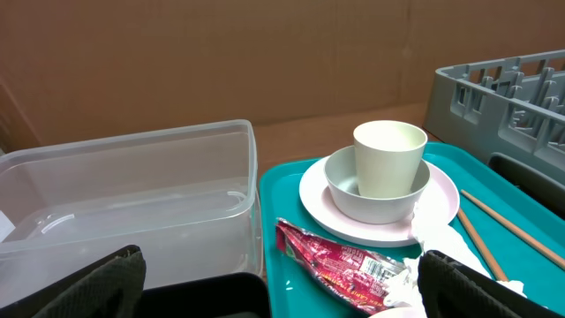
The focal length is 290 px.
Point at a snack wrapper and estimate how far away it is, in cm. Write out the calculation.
Position in the image: (340, 261)
Opposite edges: (276, 243), (385, 289)
Span in the image = sqrt((385 - 276)^2 + (289 - 243)^2) = 118 px
Real span: about 11.1 cm
Distance = focal length * real span / span in the image = 290 * 11.1 / 118 = 27.3 cm
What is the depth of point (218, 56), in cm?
54.4
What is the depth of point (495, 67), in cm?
50.3
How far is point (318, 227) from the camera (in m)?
0.334
